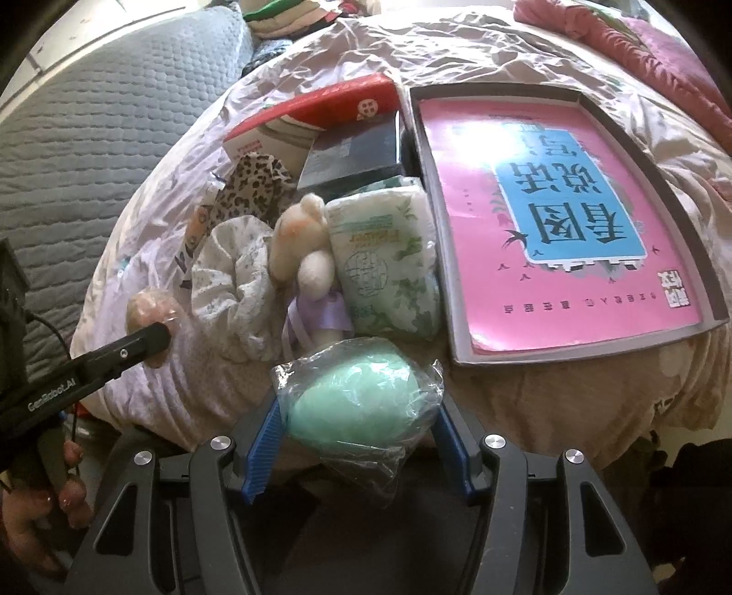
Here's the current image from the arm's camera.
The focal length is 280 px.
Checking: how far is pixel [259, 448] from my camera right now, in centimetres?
Depth: 7.7 centimetres.
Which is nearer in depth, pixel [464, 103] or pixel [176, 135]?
It looks like pixel [464, 103] is nearer.
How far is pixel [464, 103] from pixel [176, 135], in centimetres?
About 85.0 centimetres.
